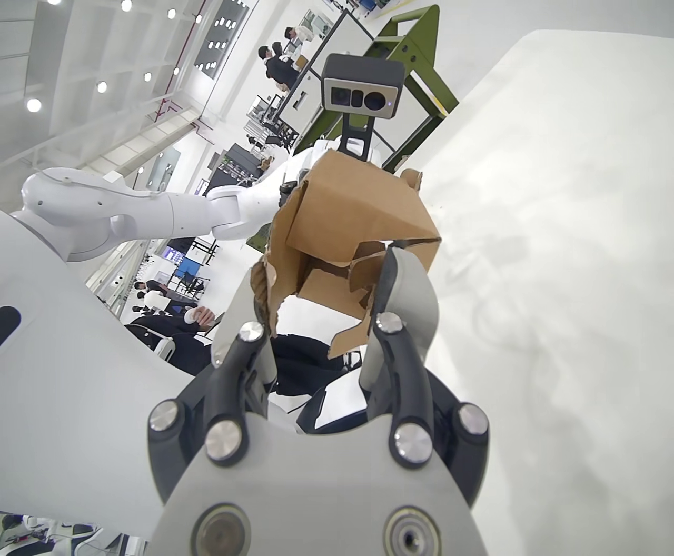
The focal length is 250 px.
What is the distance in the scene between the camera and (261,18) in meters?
4.744

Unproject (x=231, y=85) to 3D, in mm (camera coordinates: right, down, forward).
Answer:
(-2127, -3885, 5314)

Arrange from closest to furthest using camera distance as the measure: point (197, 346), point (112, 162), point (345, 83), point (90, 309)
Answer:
point (345, 83) → point (90, 309) → point (197, 346) → point (112, 162)

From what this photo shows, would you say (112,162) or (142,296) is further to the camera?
(112,162)

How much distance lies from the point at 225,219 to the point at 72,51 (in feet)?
17.859

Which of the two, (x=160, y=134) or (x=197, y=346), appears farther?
(x=160, y=134)

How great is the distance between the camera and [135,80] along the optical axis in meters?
4.583

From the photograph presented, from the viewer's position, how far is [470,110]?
0.493 m

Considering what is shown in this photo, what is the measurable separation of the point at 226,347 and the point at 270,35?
676.6 centimetres

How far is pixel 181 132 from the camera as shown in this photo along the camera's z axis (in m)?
5.383

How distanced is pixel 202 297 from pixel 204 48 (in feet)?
17.408

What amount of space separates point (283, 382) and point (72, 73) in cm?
561.6

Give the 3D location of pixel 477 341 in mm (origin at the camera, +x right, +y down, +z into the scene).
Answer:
(179, 93, 298)

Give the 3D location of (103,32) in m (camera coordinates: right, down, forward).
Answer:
(-3.540, -3.640, 3.506)

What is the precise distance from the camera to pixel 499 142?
1.299ft

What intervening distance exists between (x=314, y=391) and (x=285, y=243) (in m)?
1.018

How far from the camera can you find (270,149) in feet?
14.850

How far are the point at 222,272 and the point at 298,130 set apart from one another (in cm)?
311.1

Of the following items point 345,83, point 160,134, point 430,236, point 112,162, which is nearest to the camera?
point 430,236

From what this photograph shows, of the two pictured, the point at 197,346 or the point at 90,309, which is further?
the point at 197,346

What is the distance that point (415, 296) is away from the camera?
95mm

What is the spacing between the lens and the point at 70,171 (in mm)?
354

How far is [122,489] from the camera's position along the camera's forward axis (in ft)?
0.833
